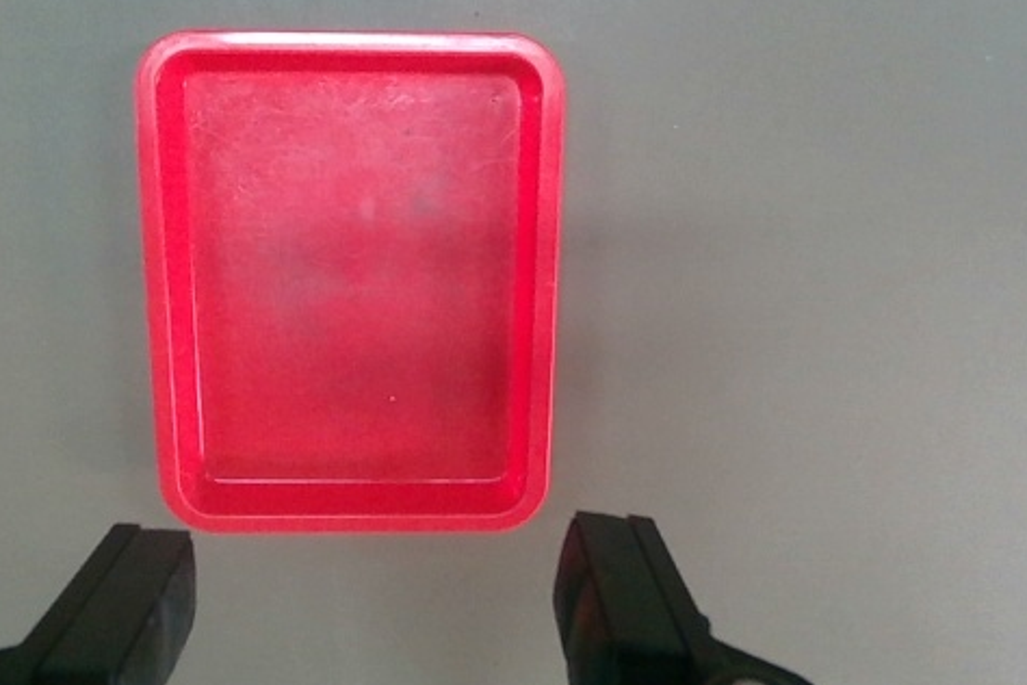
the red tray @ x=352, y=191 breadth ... 26.3 centimetres.
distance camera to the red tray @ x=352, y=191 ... 55.6 centimetres.
